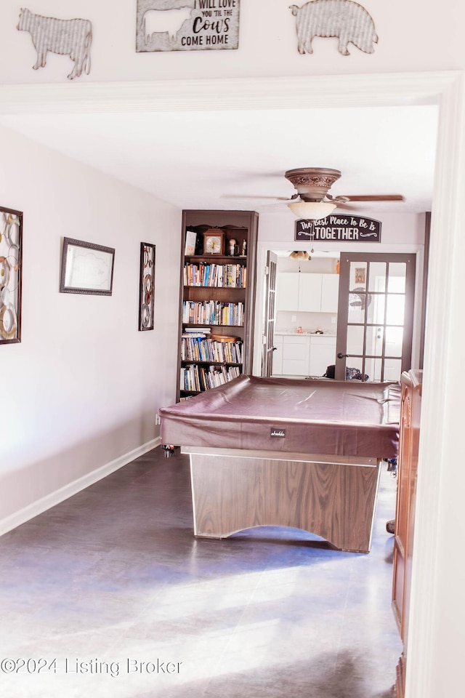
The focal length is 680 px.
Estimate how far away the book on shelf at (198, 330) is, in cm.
754.9
